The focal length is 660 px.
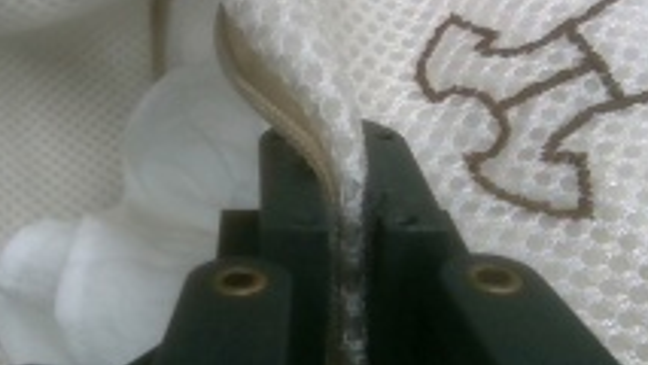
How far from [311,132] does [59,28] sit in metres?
0.14

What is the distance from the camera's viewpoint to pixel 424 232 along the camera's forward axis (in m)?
0.08

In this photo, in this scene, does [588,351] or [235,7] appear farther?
[235,7]

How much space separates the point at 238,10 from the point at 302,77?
0.57 inches

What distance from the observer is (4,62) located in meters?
0.20

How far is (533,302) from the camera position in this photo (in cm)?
6.9

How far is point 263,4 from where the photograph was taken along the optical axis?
0.310ft

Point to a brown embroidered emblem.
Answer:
(628, 77)

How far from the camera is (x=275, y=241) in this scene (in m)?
0.08

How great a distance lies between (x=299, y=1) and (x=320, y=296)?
4.3cm

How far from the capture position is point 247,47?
98mm

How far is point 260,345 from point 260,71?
0.155 ft

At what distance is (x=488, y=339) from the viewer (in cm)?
6.4

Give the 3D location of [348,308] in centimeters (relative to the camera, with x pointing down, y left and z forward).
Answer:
(1.6, -0.3, 8.8)

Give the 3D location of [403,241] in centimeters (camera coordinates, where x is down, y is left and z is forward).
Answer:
(0.7, -0.9, 7.8)

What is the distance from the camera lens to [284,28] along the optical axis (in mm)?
94
